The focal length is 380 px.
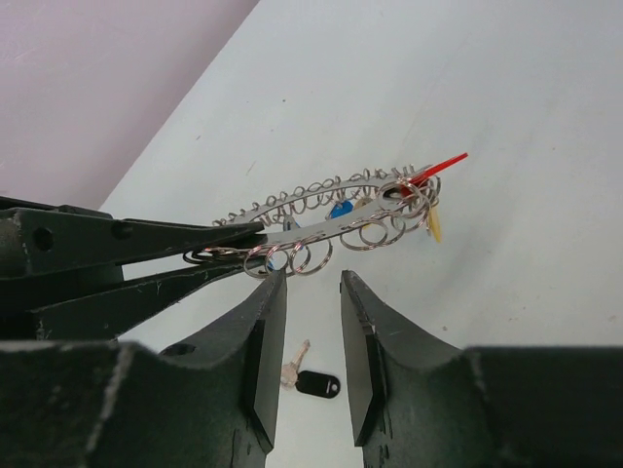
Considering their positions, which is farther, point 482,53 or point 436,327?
point 482,53

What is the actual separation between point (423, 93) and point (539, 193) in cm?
19.4

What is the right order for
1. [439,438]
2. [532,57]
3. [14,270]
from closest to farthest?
[439,438] < [14,270] < [532,57]

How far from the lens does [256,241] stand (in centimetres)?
19.9

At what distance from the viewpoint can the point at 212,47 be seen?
740 millimetres

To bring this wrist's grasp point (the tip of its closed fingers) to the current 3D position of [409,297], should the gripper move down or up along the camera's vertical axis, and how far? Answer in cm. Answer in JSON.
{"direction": "down", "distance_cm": 4.4}

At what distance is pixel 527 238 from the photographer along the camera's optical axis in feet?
1.182

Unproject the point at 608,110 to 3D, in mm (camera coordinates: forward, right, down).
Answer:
(378, 294, -126)

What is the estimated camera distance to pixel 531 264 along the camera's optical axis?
1.146 feet

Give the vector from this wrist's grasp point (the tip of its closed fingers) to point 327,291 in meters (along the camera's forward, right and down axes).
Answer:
(0.271, 0.014, 0.043)

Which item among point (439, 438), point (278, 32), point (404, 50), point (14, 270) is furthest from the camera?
point (278, 32)

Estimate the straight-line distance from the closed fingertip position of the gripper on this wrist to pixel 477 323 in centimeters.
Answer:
25.4

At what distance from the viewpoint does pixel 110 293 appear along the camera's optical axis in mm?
148

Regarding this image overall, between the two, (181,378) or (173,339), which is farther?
(173,339)

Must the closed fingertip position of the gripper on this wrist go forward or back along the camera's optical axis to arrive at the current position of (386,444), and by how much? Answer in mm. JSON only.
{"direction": "back", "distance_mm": 82}

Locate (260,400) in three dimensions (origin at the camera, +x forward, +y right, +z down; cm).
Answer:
(8.3, -1.2, 3.6)

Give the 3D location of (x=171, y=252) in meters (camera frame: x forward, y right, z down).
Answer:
(0.172, -0.065, 0.007)

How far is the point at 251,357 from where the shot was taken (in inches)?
2.97

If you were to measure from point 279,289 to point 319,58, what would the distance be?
0.545 metres

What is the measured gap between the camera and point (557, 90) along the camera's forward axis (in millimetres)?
408

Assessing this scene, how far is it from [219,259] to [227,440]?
0.439 ft

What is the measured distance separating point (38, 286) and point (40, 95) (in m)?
0.579

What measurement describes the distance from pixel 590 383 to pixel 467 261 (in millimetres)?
365

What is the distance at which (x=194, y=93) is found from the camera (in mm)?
679

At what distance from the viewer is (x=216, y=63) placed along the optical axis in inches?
27.11

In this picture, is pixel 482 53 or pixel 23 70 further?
pixel 23 70

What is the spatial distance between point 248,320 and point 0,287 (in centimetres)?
9.3
